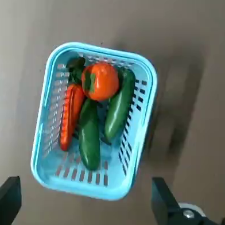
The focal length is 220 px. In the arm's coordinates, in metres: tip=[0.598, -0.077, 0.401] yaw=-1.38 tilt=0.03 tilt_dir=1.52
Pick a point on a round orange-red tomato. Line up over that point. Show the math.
Round orange-red tomato: pixel (99, 81)
Spot straight below the gripper: (101, 106)
Error right in the picture ~ -0.001 m
Error up in the picture ~ 0.061 m
Picture right, in the arm's axes = (cos(yaw), sin(yaw)) = (cos(-1.38), sin(-1.38)) = (0.190, -0.982)
Picture up, in the arm's axes = (-sin(yaw), cos(yaw)) = (0.982, 0.190)
Move = error right * picture right + error up * picture up = -0.001 * (0.190, -0.982) + 0.061 * (0.982, 0.190) = (0.060, 0.013) m
Target = tip + move = (0.598, -0.077) + (0.060, 0.013) = (0.658, -0.064) m
Distance to move = sqrt(0.060**2 + 0.013**2) = 0.061 m
Lined up to begin with (within 0.02 m)? 0.061 >= 0.02, so no
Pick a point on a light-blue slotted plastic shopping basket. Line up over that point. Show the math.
Light-blue slotted plastic shopping basket: pixel (51, 85)
Spot straight below the gripper: (101, 106)
Error right in the picture ~ -0.086 m
Error up in the picture ~ 0.056 m
Picture right, in the arm's axes = (cos(yaw), sin(yaw)) = (cos(-1.38), sin(-1.38)) = (0.190, -0.982)
Picture up, in the arm's axes = (-sin(yaw), cos(yaw)) = (0.982, 0.190)
Move = error right * picture right + error up * picture up = -0.086 * (0.190, -0.982) + 0.056 * (0.982, 0.190) = (0.039, 0.095) m
Target = tip + move = (0.598, -0.077) + (0.039, 0.095) = (0.637, 0.018) m
Distance to move = sqrt(0.039**2 + 0.095**2) = 0.103 m
Lined up to begin with (within 0.02 m)? 0.103 >= 0.02, so no
